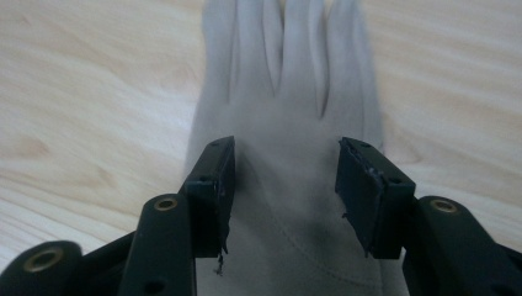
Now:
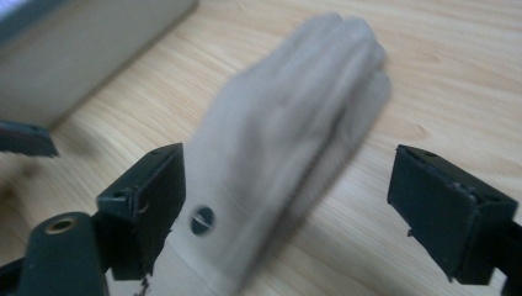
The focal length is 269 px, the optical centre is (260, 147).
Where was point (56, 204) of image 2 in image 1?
out of view
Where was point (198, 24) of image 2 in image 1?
out of view
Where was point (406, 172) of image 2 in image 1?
on the gripper
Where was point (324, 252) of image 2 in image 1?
out of view
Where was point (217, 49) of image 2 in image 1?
out of view
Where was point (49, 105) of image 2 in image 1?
out of view
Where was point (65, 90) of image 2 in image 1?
out of view
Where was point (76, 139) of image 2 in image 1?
out of view
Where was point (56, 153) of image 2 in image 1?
out of view
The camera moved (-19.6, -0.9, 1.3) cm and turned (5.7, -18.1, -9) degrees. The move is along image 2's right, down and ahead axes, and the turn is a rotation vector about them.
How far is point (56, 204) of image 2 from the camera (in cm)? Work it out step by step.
Same point in image 1: out of view, so can't triangulate
Depth ≈ 20.6 cm
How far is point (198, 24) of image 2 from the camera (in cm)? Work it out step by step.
Same point in image 1: out of view, so can't triangulate
Depth ≈ 28.8 cm
